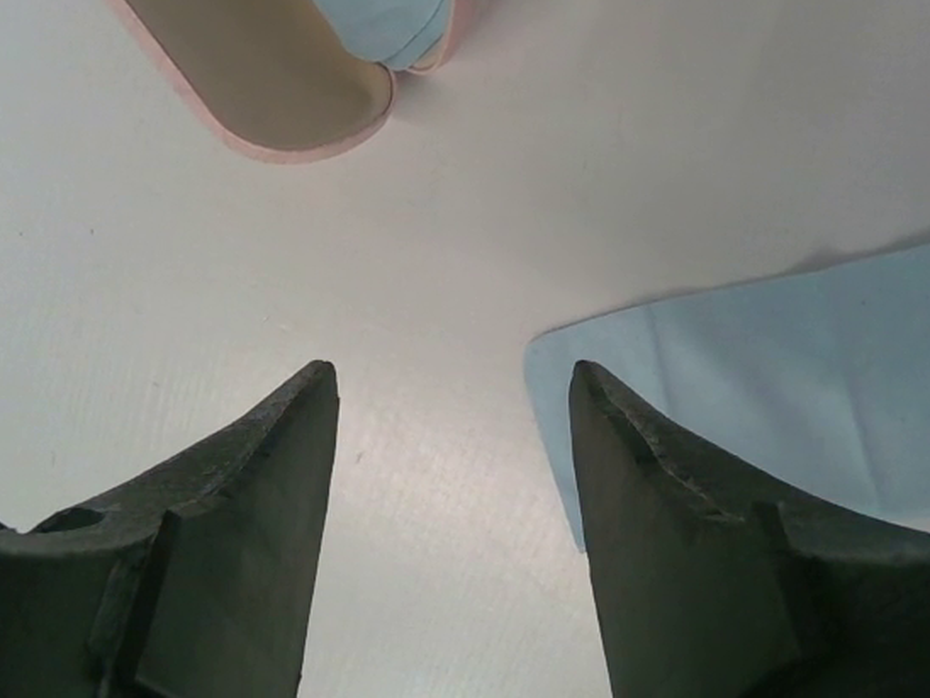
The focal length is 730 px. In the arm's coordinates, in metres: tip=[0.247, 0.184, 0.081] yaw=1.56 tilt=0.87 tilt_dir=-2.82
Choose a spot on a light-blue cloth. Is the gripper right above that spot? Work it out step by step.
Light-blue cloth: at (871, 374)
Going straight down, the gripper lands at: (544, 326)
Offset right in the picture ≈ 0.089 m
Offset up in the picture ≈ -0.008 m
Picture right, in the arm's axes = (cos(yaw), sin(yaw)) = (cos(1.56), sin(1.56)) = (0.011, 1.000)
Picture up, in the arm's axes = (-sin(yaw), cos(yaw)) = (-1.000, 0.011)
Move = offset right × picture right + offset up × picture up = 0.089 × (0.011, 1.000) + (-0.008) × (-1.000, 0.011) = (0.009, 0.089) m
Target = tip + move = (0.247, 0.184) + (0.009, 0.089) = (0.256, 0.273) m
Length of the move = √(0.009² + 0.089²) = 0.089 m
Lined up (within 0.02 m)? 0.089 ≥ 0.02, so no
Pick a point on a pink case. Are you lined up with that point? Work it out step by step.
Pink case: at (228, 26)
Going straight down, the gripper lands at: (544, 326)
Offset right in the picture ≈ -0.086 m
Offset up in the picture ≈ 0.089 m
Picture right, in the arm's axes = (cos(yaw), sin(yaw)) = (cos(1.56), sin(1.56)) = (0.011, 1.000)
Picture up, in the arm's axes = (-sin(yaw), cos(yaw)) = (-1.000, 0.011)
Move = offset right × picture right + offset up × picture up = -0.086 × (0.011, 1.000) + 0.089 × (-1.000, 0.011) = (-0.090, -0.085) m
Target = tip + move = (0.247, 0.184) + (-0.090, -0.085) = (0.157, 0.099) m
Length of the move = √((-0.090)² + (-0.085)²) = 0.124 m
Lined up (within 0.02 m)? 0.124 ≥ 0.02, so no
